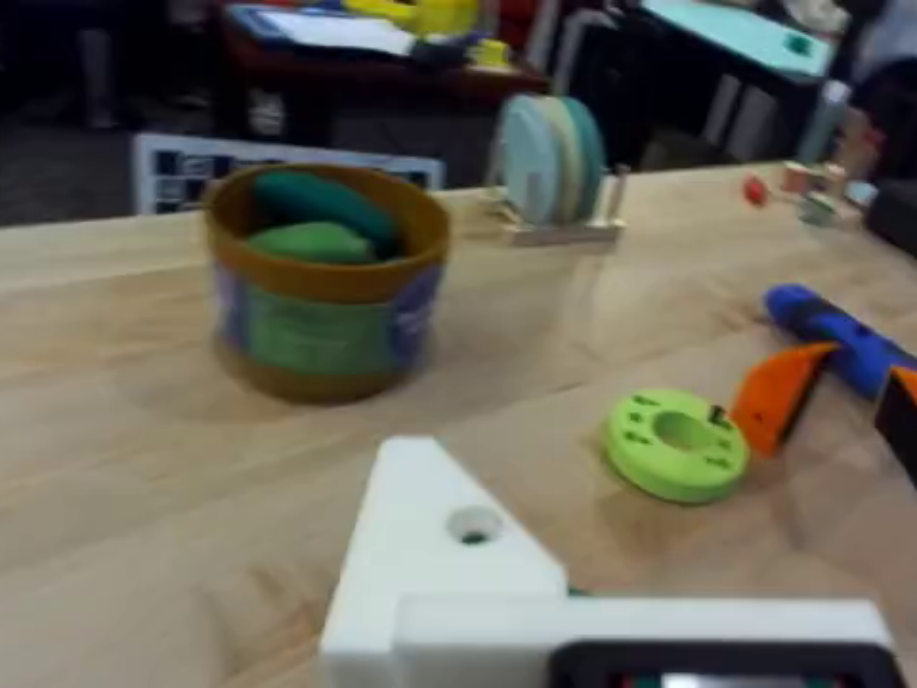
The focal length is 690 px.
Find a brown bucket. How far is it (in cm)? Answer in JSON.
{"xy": [321, 323], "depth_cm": 37.6}
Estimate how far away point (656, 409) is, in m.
0.445
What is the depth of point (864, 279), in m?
0.747
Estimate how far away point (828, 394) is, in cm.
53.9
